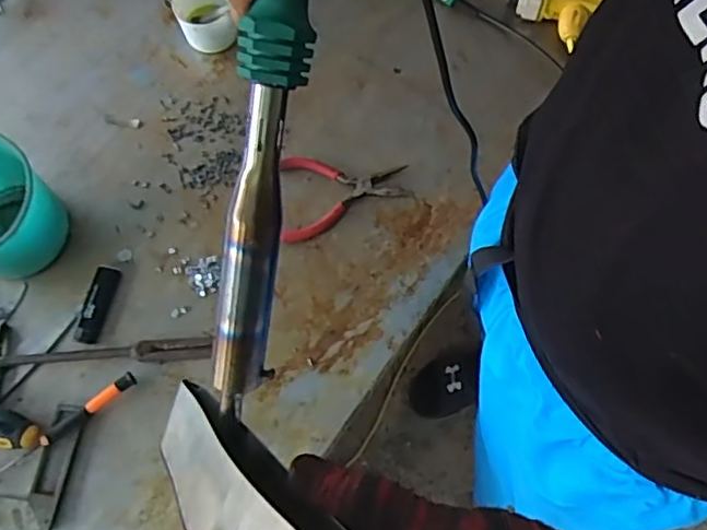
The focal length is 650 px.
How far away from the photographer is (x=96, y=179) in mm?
736

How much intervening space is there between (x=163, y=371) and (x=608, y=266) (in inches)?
18.77

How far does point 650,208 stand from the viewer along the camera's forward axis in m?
0.29

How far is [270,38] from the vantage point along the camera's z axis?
250mm

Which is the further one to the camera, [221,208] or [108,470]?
[221,208]

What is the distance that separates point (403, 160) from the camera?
0.73 meters

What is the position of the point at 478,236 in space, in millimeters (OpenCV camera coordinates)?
(112, -26, 570)

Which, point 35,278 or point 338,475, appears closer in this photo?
point 338,475

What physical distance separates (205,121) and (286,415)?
0.35 metres

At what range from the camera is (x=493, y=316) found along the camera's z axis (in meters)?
0.57

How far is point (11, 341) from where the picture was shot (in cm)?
67.7

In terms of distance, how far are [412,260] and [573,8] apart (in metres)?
0.36

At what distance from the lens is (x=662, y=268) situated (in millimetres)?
292

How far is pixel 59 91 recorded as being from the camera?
2.545 feet

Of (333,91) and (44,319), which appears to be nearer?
(44,319)

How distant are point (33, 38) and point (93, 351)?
40.3 centimetres

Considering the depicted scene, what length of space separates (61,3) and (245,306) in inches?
27.27

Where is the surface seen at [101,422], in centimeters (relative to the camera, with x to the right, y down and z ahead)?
(-24.1, 15.0, 64.6)

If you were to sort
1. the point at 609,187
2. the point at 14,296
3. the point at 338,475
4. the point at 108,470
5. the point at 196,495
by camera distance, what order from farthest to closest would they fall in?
the point at 14,296
the point at 108,470
the point at 609,187
the point at 196,495
the point at 338,475

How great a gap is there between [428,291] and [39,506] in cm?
41.6

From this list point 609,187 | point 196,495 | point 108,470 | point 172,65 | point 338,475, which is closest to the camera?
point 338,475

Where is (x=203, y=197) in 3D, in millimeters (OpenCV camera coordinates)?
(-163, -75, 722)

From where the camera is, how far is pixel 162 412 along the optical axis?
0.65 m
